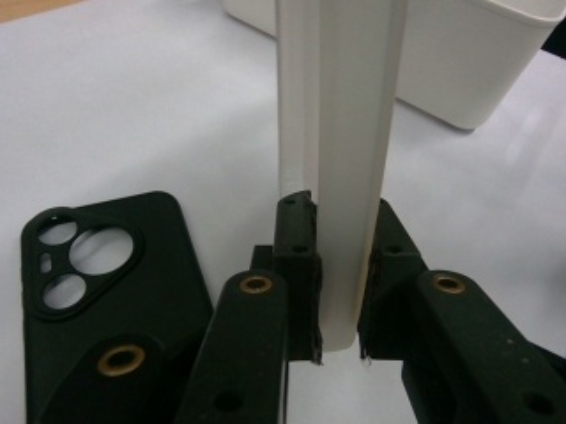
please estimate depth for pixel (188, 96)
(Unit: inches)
11.4in
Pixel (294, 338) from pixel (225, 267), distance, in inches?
5.0in
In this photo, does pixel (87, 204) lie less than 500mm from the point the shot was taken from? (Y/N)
Y
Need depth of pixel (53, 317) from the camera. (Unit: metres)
0.165m
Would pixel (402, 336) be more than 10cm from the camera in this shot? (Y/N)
N
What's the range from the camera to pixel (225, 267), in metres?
0.204m
